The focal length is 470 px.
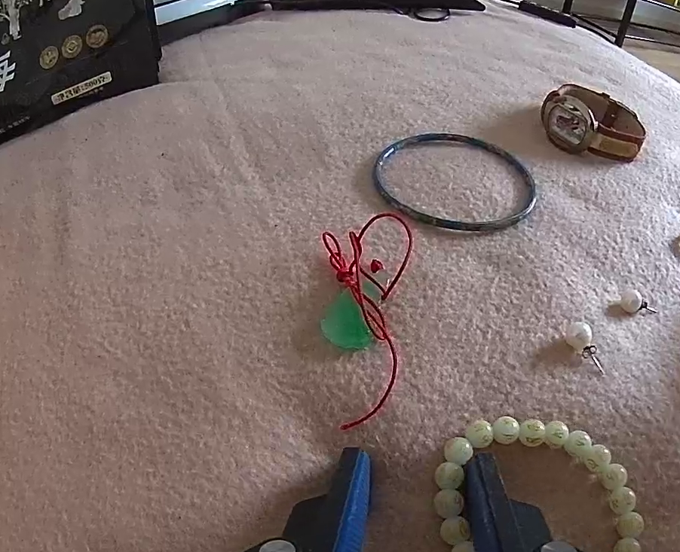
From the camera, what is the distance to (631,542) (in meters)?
0.089

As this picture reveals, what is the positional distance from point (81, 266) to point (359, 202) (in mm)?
117

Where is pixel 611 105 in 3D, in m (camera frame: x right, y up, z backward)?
(0.157, 0.110, -0.234)

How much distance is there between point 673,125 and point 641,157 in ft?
0.284

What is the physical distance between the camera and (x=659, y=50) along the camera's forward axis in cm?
154.7

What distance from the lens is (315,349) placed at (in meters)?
0.139

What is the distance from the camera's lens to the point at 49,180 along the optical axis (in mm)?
221

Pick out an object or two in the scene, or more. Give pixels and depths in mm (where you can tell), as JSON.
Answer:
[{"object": "blue bangle", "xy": [454, 183]}, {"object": "green pendant", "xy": [347, 328], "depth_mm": 143}, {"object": "pale green bead bracelet", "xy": [564, 437]}, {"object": "pink blanket", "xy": [149, 324], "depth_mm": 147}, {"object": "watch", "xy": [594, 121]}]

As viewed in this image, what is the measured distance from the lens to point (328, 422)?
0.401ft

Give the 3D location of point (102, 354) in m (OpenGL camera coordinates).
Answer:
(-0.080, -0.023, -0.140)

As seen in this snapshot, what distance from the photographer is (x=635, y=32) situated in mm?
1633

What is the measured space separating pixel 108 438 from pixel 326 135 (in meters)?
0.166

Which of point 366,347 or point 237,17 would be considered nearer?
point 366,347

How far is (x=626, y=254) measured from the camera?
0.166 metres

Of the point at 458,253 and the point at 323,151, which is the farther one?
the point at 323,151

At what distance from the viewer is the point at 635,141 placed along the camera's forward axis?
20.6 cm

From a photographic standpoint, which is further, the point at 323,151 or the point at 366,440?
the point at 323,151

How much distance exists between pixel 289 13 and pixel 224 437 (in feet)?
1.368
